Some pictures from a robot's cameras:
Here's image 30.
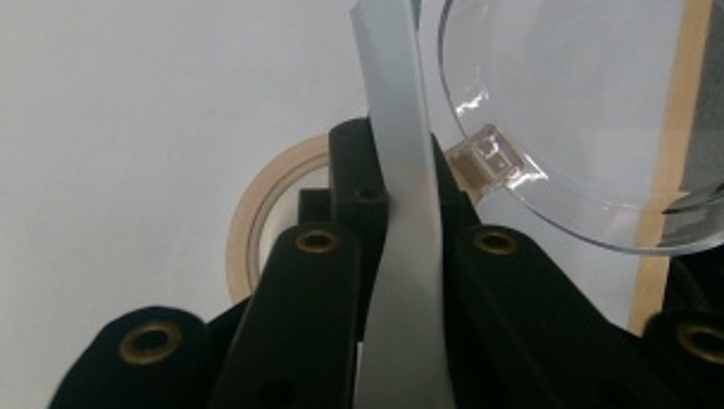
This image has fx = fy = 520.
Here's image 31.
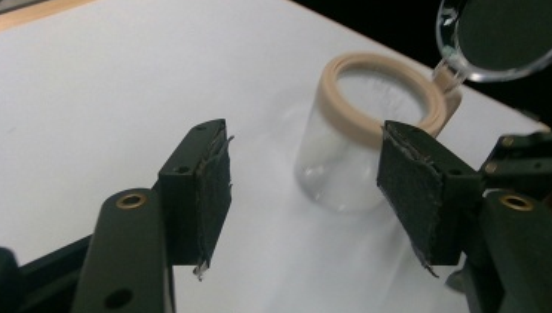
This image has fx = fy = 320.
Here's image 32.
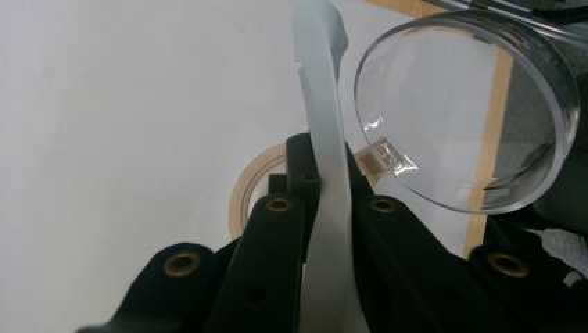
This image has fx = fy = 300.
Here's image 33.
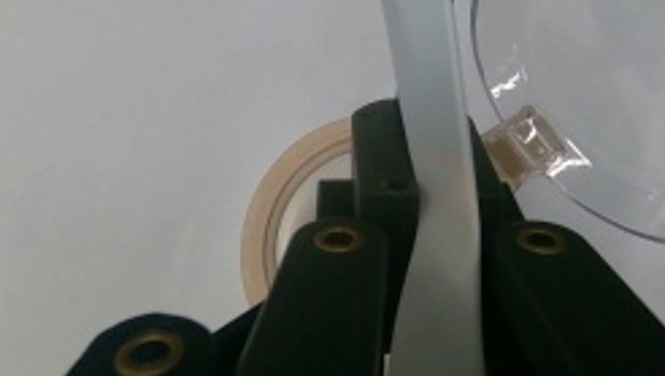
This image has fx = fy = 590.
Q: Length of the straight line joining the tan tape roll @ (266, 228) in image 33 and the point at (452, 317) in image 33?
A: 0.092 m
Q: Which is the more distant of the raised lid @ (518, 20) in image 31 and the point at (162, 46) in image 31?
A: The point at (162, 46) in image 31
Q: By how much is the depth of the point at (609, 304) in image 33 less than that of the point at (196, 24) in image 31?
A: 0.315 m
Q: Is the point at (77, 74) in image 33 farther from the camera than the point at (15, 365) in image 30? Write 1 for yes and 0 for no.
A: 1
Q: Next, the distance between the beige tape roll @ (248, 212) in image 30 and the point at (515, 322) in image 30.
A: 0.108 m
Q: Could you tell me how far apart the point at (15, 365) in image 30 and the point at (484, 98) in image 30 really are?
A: 0.231 m
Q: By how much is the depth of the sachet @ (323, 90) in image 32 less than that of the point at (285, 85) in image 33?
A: 0.170 m
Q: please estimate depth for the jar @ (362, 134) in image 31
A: 0.179 m
